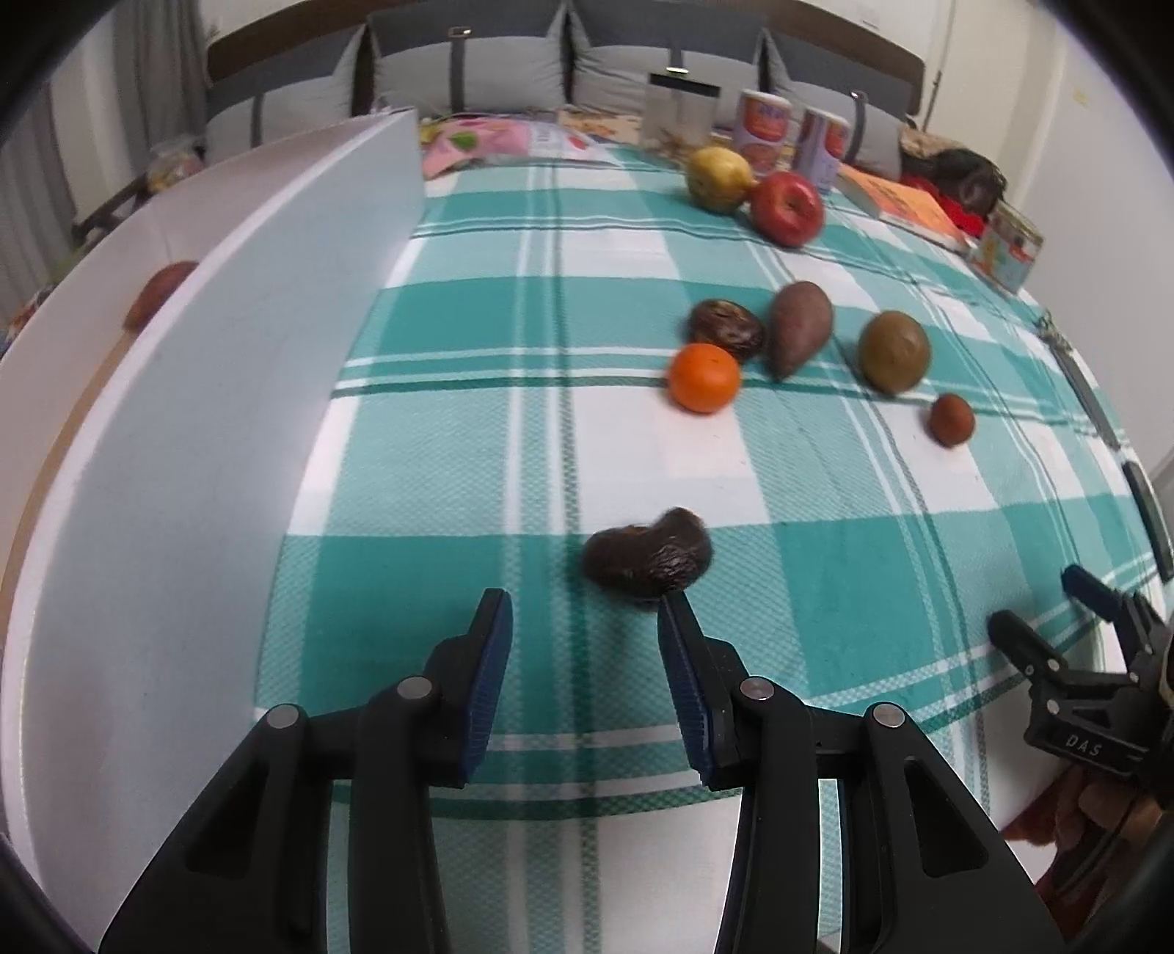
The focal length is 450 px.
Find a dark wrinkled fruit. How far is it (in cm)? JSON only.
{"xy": [650, 558], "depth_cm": 13.3}
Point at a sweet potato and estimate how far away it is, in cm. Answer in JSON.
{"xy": [798, 327], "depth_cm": 20.8}
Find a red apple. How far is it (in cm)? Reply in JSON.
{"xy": [787, 208], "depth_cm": 29.4}
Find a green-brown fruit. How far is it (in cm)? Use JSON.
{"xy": [894, 351], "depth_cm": 20.1}
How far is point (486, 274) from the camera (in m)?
0.263
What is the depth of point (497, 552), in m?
0.161
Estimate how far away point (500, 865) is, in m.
0.101
